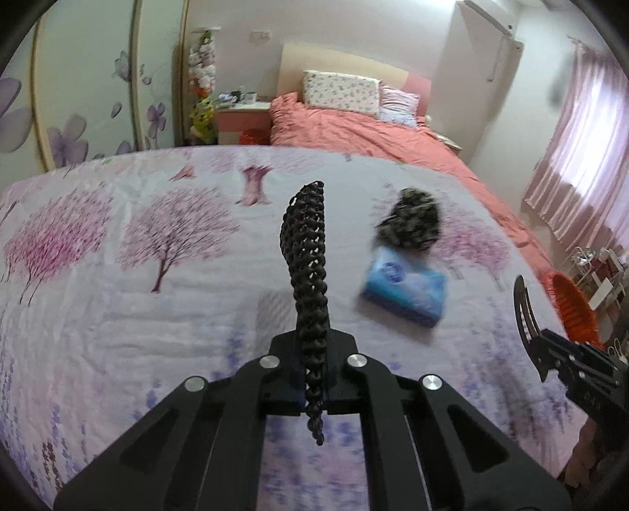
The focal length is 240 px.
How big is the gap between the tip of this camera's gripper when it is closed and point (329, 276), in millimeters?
78

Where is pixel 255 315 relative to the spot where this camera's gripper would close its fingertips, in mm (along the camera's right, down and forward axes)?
(-41, 7, 37)

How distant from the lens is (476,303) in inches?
8.39

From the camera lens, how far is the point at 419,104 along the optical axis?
6.115ft

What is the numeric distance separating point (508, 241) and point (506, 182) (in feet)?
8.894

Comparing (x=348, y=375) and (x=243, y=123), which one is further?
(x=243, y=123)

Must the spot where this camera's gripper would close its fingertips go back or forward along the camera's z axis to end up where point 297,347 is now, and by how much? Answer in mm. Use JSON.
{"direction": "back", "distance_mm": 47}

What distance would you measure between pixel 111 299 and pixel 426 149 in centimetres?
183.8

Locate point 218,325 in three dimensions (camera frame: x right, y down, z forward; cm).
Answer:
(-6.6, 4.8, 15.6)

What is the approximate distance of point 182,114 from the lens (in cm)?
162.7

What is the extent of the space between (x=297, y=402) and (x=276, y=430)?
0.084 metres

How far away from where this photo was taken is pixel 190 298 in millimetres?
165

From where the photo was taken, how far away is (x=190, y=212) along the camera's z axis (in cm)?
23.0

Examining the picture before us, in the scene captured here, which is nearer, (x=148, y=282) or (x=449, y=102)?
(x=148, y=282)

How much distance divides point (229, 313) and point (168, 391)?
0.073m

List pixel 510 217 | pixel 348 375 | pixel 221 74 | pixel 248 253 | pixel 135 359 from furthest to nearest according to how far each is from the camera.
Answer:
pixel 221 74 → pixel 510 217 → pixel 248 253 → pixel 135 359 → pixel 348 375

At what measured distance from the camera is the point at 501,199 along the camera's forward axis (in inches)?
84.87

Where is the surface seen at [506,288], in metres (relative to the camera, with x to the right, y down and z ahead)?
(0.251, 0.040, 0.239)

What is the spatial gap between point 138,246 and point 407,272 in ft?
0.812

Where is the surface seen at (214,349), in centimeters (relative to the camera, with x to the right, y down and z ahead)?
(-6.6, 6.1, 14.4)

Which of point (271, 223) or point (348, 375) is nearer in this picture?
point (348, 375)

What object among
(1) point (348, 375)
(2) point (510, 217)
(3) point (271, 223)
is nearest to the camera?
(1) point (348, 375)

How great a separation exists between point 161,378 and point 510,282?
1.284ft

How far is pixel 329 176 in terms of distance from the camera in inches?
12.99

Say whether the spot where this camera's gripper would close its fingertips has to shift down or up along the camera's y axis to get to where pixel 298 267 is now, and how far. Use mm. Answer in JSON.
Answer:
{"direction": "up", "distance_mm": 30}

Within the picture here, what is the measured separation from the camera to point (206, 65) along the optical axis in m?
1.300

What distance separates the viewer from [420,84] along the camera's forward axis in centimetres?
173.4
